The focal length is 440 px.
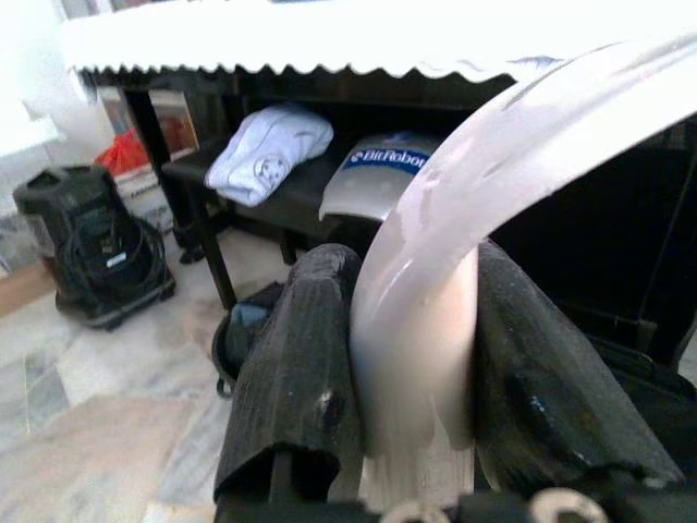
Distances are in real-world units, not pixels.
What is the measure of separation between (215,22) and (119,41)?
32.5 centimetres

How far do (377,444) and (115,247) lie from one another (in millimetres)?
1203

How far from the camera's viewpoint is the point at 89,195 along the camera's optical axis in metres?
1.082

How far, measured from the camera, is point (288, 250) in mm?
1323

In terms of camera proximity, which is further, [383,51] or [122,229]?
[122,229]

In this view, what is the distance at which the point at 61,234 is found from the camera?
106.5cm

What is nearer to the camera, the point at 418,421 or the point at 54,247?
the point at 418,421

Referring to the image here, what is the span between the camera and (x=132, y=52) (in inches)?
36.83

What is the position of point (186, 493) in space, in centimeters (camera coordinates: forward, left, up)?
(80.6, 29.3, -43.4)

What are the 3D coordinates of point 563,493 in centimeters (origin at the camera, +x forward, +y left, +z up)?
(6.3, -3.1, -3.4)

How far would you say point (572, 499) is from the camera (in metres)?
0.062

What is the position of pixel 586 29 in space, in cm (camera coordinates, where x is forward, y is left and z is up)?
(45.5, -24.8, 23.4)

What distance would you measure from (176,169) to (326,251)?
3.143 ft

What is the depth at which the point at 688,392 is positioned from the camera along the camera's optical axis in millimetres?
608

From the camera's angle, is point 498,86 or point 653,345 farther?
point 653,345

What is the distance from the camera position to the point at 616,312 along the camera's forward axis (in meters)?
0.812

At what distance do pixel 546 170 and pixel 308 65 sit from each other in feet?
2.221

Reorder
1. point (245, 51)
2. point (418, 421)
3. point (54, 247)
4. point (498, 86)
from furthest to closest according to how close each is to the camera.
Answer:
point (54, 247), point (245, 51), point (498, 86), point (418, 421)

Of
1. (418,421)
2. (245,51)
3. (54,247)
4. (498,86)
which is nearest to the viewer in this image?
(418,421)

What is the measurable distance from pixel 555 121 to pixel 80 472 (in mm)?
1061

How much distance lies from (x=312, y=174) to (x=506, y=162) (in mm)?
735

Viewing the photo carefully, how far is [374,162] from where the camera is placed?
0.708 m

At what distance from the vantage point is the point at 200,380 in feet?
3.320
